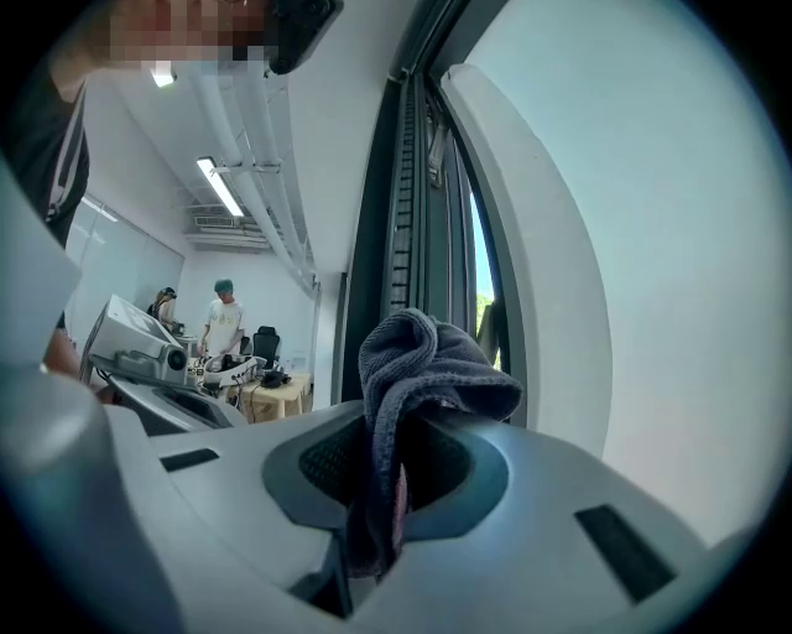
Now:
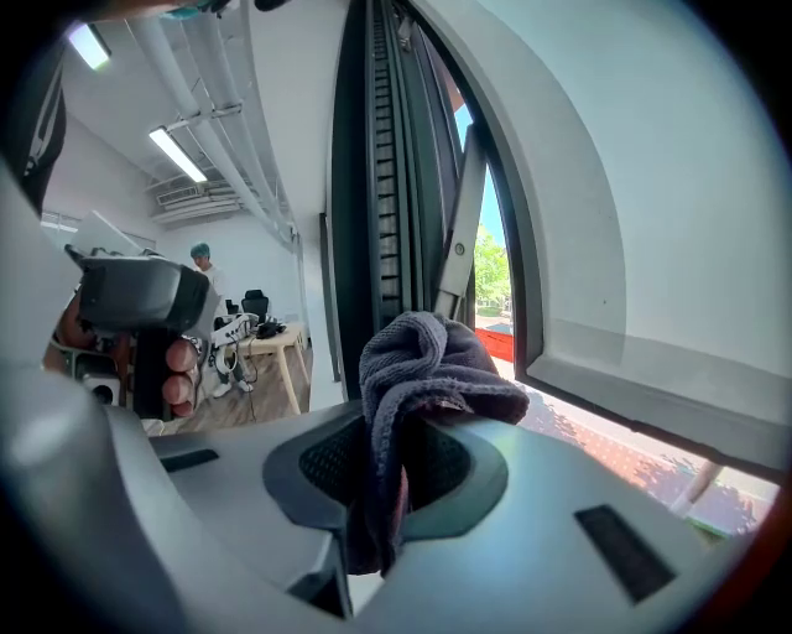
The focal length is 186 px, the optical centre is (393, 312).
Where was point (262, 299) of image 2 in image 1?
[274, 337]
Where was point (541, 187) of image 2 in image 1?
[547, 383]
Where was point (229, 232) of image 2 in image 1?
[256, 268]
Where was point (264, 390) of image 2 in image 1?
hidden
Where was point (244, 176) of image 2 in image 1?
[276, 225]
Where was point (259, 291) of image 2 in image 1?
[272, 329]
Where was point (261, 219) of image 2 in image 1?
[287, 264]
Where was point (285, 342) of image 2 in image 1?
[287, 396]
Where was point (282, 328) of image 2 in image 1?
[287, 379]
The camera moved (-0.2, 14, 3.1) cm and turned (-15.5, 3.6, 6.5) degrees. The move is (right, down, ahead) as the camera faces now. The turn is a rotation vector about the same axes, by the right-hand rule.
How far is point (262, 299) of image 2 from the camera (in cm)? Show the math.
Match in image 1: (274, 337)
Lens distortion: too large to triangulate
Depth ≈ 296.6 cm
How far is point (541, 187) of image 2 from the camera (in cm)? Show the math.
Match in image 1: (547, 383)
Lens distortion: too large to triangulate
Depth ≈ 14.2 cm
